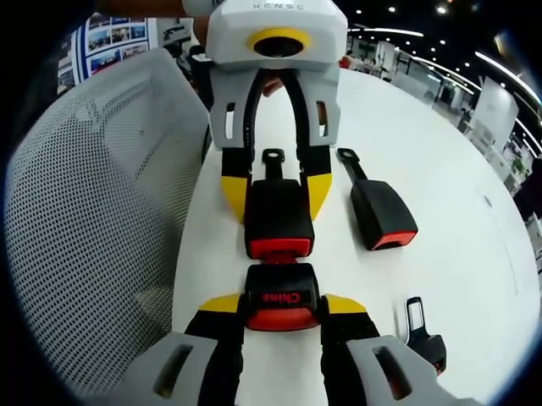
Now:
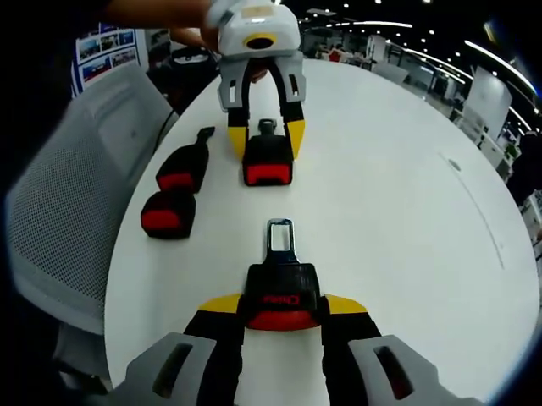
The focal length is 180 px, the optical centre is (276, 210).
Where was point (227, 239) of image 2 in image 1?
hidden
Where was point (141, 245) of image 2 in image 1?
hidden
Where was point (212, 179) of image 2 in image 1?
hidden
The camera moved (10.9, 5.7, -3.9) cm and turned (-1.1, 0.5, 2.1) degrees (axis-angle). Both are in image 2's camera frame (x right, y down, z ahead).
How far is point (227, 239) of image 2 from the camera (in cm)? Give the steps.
In image 1: hidden, so can't triangulate
Estimated depth ≈ 15.9 cm
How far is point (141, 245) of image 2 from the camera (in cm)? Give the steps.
In image 1: hidden, so can't triangulate
Estimated depth ≈ 15.1 cm
